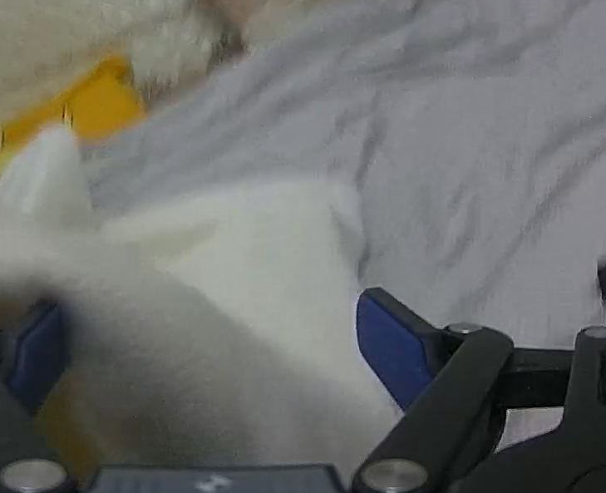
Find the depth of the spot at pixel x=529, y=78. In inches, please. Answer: About 27.5 inches.
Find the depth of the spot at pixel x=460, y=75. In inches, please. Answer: About 30.3 inches.
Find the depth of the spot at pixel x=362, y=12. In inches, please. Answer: About 38.6 inches.
